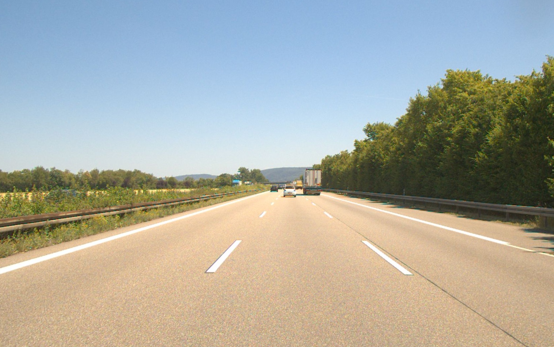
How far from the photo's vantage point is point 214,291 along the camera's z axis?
8192 millimetres

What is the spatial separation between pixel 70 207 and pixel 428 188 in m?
32.9

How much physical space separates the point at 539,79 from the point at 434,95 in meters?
19.9

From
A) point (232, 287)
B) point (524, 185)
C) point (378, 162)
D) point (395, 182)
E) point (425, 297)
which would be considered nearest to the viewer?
point (425, 297)

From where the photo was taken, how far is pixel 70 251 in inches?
519

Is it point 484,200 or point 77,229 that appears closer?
point 77,229

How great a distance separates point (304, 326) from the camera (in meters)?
6.27

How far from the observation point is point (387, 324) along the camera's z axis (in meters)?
6.29

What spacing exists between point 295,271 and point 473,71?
1437 inches

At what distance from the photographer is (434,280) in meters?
9.20

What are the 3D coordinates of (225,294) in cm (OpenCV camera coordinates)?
(-72, 160, 801)

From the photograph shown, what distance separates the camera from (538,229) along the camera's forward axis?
66.7 feet

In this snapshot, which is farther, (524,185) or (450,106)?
(450,106)

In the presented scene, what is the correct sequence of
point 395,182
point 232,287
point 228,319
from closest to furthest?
1. point 228,319
2. point 232,287
3. point 395,182

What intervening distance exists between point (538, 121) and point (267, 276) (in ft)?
68.1

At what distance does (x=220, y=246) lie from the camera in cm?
1438

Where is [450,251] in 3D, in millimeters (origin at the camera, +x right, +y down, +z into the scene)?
(4082, 1747, 13281)

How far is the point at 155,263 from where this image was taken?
11299 mm

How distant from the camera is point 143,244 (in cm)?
1490

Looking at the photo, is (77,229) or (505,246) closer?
(505,246)

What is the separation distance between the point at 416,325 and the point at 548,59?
84.3 feet

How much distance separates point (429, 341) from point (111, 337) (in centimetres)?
317

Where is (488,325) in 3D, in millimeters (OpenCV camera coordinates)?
(2342, 1599, 6220)
